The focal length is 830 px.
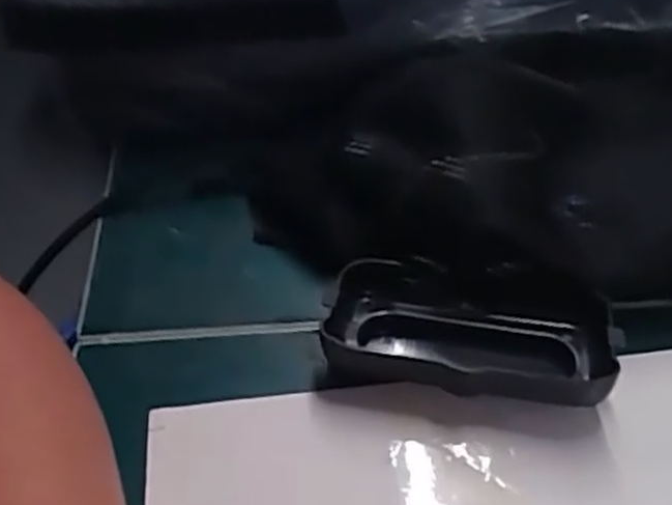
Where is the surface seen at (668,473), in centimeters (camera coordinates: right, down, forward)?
(12.2, 8.1, 30.5)

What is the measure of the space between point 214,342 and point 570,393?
0.473ft

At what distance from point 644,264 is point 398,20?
0.173 m

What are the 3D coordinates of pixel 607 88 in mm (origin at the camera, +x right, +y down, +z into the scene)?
(141, -85, 428)

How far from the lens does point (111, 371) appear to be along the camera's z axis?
0.336 m

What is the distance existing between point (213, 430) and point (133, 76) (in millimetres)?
199

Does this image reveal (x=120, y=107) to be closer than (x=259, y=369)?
No

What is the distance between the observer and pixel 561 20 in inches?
16.53

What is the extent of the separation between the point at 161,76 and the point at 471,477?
0.826ft

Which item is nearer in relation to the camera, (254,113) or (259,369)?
(259,369)

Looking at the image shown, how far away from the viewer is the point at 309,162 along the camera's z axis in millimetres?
412

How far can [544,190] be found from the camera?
37.0 centimetres

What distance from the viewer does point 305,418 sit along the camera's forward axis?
0.321 meters

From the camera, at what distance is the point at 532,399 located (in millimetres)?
314

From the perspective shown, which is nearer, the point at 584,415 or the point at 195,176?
the point at 584,415

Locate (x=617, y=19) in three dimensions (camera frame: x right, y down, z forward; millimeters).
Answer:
(146, -121, 425)

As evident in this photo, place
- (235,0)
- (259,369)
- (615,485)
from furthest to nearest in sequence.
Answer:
(235,0) > (259,369) > (615,485)

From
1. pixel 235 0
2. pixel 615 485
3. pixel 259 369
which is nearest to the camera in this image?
pixel 615 485

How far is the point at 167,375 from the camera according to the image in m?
0.334

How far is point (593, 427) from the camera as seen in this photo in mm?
313

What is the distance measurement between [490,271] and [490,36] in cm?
14.3

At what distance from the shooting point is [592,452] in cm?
30.9

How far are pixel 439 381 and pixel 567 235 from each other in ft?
0.276
